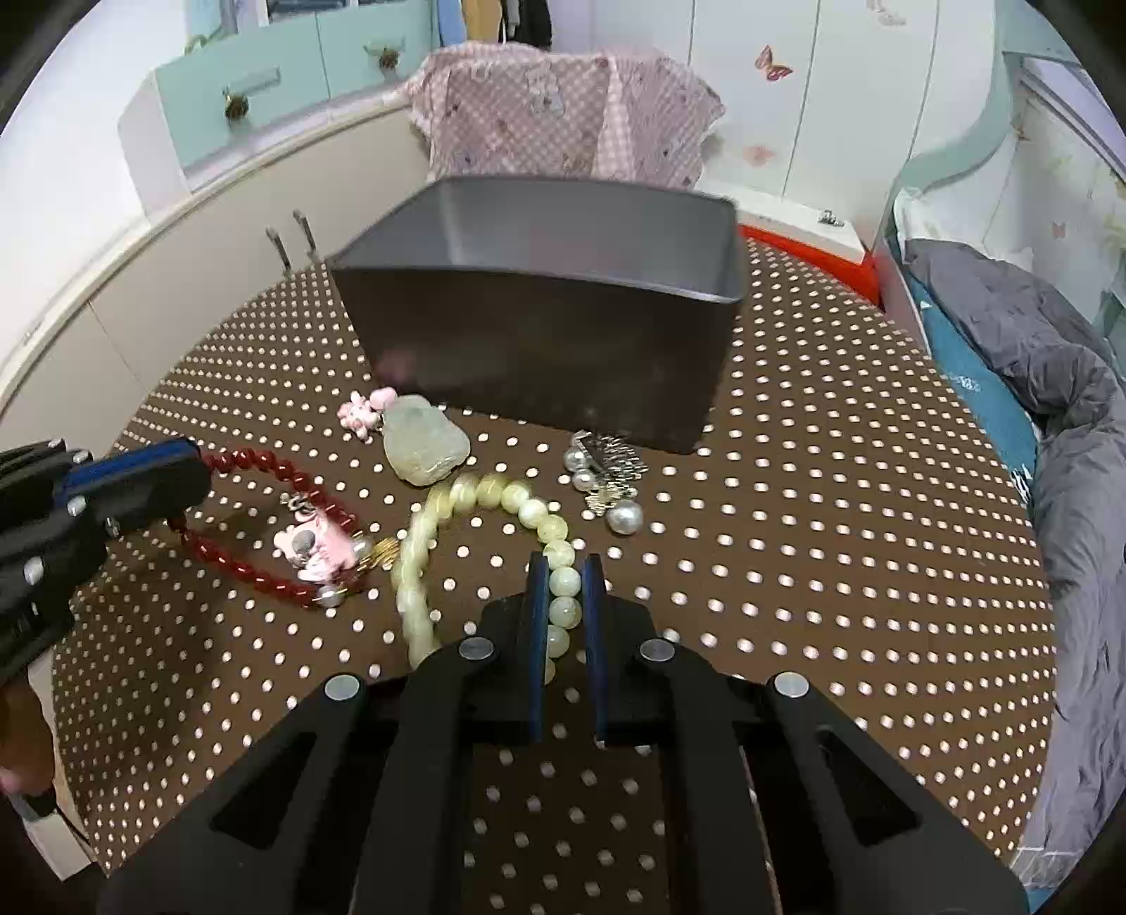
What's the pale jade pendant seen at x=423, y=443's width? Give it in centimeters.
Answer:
2.9 centimeters
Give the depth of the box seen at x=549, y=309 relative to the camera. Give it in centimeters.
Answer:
12.4 centimeters
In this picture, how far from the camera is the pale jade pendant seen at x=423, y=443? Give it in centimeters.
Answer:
15.8 centimeters
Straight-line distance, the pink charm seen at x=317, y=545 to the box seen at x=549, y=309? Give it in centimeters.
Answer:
11.3 centimeters
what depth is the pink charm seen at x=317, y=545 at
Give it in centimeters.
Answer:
13.6 centimeters
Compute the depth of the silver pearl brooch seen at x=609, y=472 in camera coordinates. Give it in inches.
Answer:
6.0 inches
